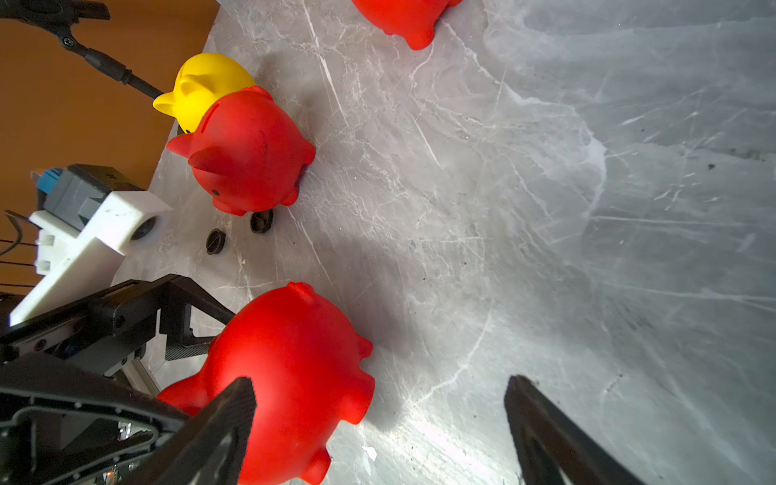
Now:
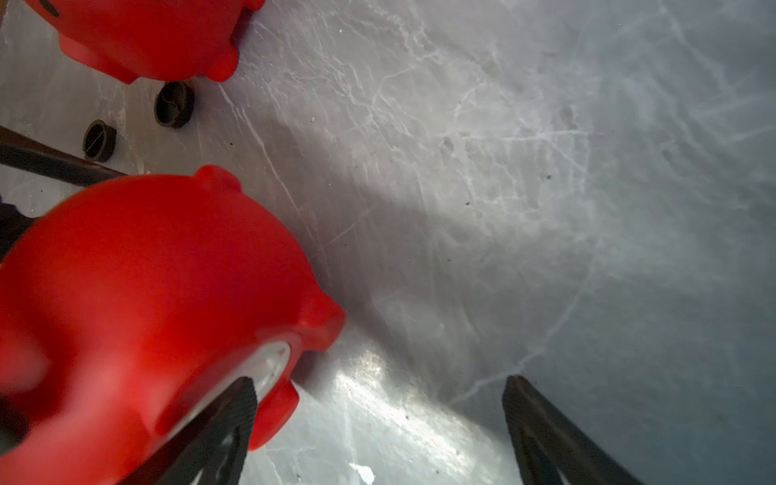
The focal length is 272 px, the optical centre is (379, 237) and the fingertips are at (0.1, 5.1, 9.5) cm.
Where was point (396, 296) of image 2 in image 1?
[387, 335]
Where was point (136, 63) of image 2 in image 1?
[246, 206]
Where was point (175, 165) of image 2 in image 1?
[260, 256]
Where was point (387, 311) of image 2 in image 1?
[382, 345]
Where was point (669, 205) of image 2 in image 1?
[525, 279]
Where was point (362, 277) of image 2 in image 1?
[368, 324]
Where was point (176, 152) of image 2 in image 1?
[261, 248]
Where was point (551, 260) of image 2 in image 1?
[469, 312]
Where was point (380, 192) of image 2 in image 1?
[377, 272]
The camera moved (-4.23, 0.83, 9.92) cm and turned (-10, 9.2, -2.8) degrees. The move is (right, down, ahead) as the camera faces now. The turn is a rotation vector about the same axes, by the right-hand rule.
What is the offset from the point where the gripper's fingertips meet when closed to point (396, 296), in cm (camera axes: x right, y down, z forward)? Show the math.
Match in image 1: (387, 335)
Lens distortion: small
Without the rotation = (387, 335) rotated by (10, -9.2, 2.8) degrees = (340, 284)
Parallax in x = 340 − 396 = -56 px
Pixels from centre = 340 − 379 = -39 px
Depth = (focal length × move right − pixels from centre × move ahead) ÷ parallax = (272 × (-4.23) − (-39) × 9.92) ÷ (-56) = (-1150.56 − (-386.88)) ÷ (-56) = -763.68 ÷ (-56) = 13.6 cm
Right of the camera ≈ 0.8 cm
Down from the camera ≈ 2.7 cm
Offset = (right, down, depth) − fingertips = (0.8, 2.7, 13.6) − (0.1, 5.1, 9.5) = (0.7, -2.4, 4.1) cm
Is that point where the fingertips would close? no
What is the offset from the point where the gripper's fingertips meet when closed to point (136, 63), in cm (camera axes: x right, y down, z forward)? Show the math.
Match in image 1: (246, 206)
Lens distortion: small
Without the rotation = (246, 206) rotated by (10, -9.2, 2.8) degrees = (183, 142)
Parallax in y = 142 − 63 = 79 px
Pixels from centre = 142 − 237 = -95 px
Depth = (focal length × move down − pixels from centre × move ahead) ÷ parallax = (272 × 0.83 − (-95) × 9.92) ÷ 79 = (225.76 − (-942.4)) ÷ 79 = 1168.16 ÷ 79 = 14.8 cm
Right of the camera ≈ -13.3 cm
Down from the camera ≈ -8.8 cm
Offset = (right, down, depth) − fingertips = (-13.3, -8.8, 14.8) − (0.1, 5.1, 9.5) = (-13.4, -13.9, 5.3) cm
Is that point where the fingertips would close? no
